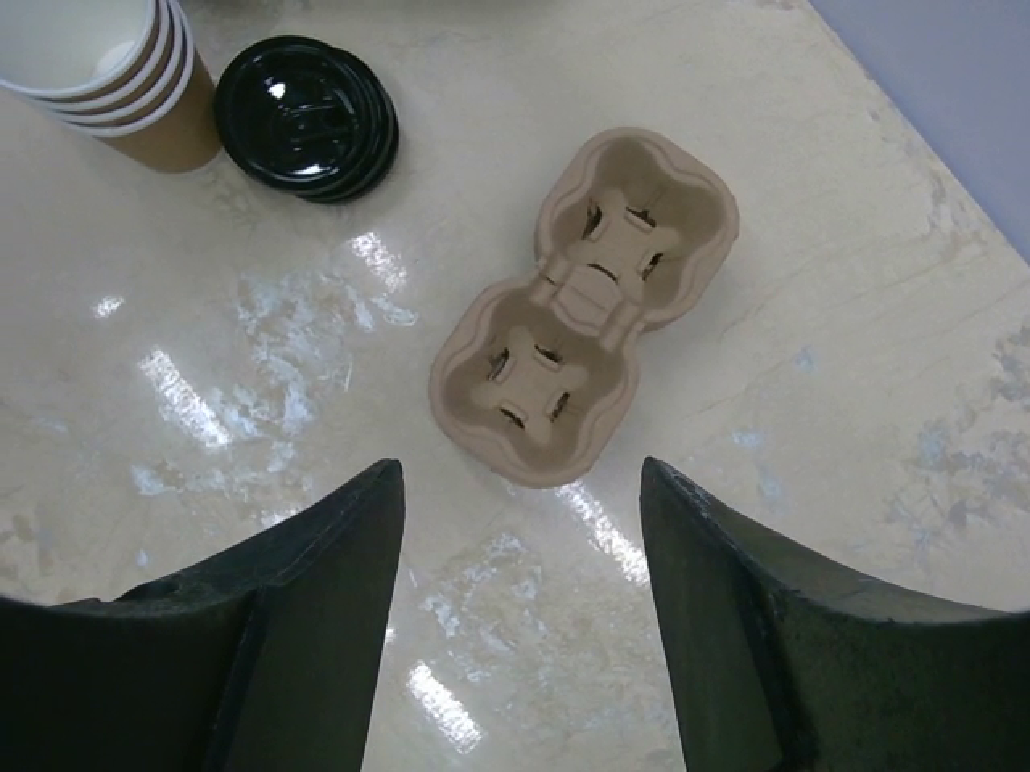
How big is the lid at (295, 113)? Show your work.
Physical size ≈ 10.3 cm
Edges: (218, 87), (394, 148)
Size in pixels = √((394 − 218)² + (148 − 87)²) = 186 px
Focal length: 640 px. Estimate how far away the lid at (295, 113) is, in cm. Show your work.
Distance = focal length × physical size ÷ size in pixels = 640 × 10.3 ÷ 186 = 35.4 cm
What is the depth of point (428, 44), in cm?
42.6
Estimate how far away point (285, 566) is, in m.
0.08
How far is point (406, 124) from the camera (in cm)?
42.2
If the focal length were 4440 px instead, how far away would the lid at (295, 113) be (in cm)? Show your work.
Distance = focal length × physical size ÷ size in pixels = 4440 × 10.3 ÷ 186 = 245.9 cm
